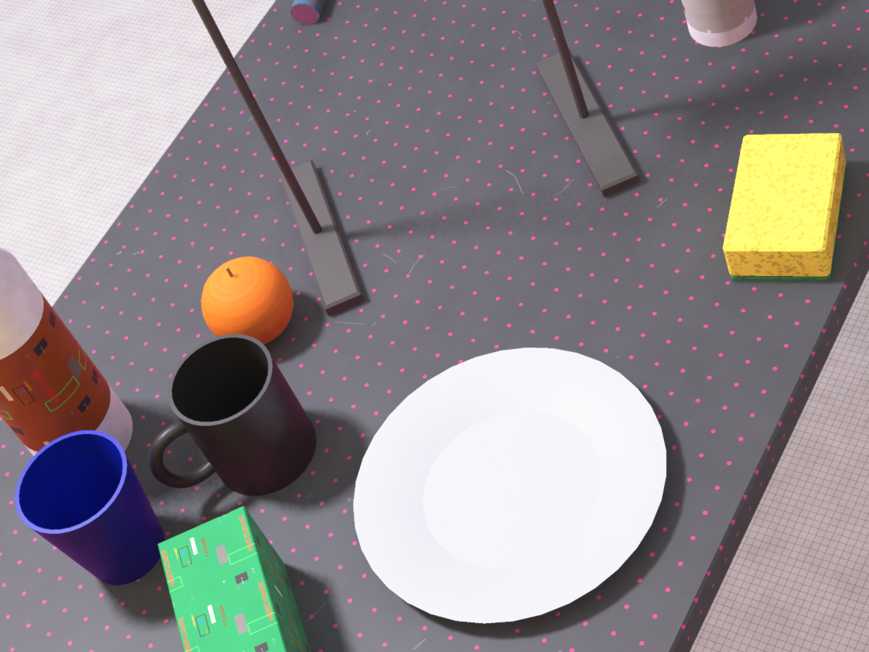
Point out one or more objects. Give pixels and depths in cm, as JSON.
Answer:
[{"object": "sponge", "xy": [786, 208], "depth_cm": 122.6}, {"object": "cup", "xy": [82, 492], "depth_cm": 124.5}]

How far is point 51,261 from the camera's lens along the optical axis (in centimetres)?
281.9

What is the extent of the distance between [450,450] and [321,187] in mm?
292

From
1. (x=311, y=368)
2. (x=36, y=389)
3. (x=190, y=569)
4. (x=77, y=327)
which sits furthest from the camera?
(x=77, y=327)

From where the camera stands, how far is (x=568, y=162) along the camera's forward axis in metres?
1.365

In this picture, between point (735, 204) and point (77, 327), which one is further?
point (77, 327)

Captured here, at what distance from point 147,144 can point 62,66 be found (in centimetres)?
31.2

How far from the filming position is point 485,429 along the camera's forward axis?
1.226 m

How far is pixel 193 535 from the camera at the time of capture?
45.32 inches

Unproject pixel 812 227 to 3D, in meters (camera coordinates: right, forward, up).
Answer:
(0.261, 1.208, 0.068)

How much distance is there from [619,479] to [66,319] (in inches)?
19.81

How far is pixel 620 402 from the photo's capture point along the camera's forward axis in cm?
119.6

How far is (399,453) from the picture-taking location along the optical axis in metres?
1.226

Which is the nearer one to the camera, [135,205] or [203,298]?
[203,298]

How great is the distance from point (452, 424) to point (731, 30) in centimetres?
40.3

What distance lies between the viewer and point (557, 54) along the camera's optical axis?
142.5 centimetres

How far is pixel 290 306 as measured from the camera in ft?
4.323

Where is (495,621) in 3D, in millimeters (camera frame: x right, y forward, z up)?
(39, 1117, -188)
